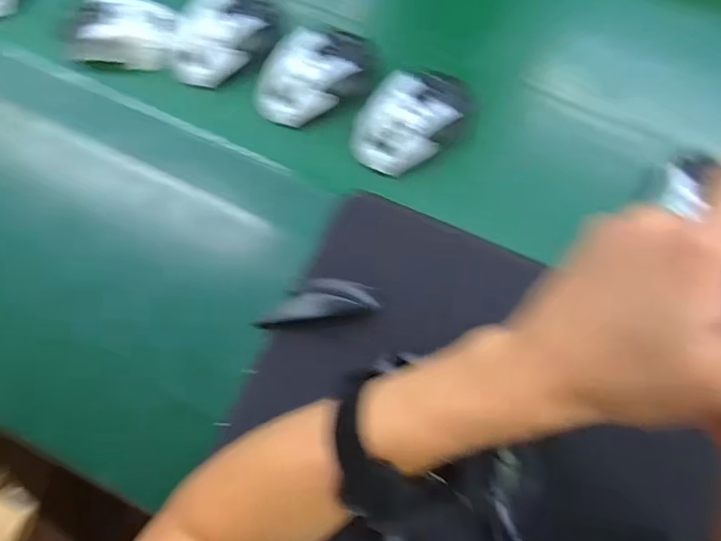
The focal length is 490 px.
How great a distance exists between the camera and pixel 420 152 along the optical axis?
44.0 centimetres

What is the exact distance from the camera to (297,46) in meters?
0.456

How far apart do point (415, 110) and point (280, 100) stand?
121 mm

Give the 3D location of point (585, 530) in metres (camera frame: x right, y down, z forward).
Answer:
(0.145, 0.170, 0.324)

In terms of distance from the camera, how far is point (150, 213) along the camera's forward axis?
0.437 meters

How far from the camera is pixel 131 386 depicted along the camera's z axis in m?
0.412

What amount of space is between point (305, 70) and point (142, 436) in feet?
1.160

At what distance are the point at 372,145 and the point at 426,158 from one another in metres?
0.048

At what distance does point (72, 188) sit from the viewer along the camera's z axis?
17.37 inches

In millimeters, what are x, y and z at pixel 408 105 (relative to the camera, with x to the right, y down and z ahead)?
(38, -141, 441)

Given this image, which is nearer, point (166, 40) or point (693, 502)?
point (693, 502)

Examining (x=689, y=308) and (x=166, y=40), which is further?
(x=166, y=40)

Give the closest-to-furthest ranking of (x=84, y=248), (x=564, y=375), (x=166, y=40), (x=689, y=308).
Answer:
(x=689, y=308)
(x=564, y=375)
(x=84, y=248)
(x=166, y=40)

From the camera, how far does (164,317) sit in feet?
1.429

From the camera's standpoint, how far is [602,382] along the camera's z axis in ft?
0.640

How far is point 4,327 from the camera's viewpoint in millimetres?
380

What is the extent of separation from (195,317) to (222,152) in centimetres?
15.4

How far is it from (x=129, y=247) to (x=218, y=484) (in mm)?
246

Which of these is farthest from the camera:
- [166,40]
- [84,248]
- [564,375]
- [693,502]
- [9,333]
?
[166,40]

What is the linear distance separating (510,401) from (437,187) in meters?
0.501

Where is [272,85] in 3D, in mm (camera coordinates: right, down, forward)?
(-83, -167, 455)

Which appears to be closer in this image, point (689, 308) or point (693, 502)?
point (689, 308)

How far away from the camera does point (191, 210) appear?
0.448 m
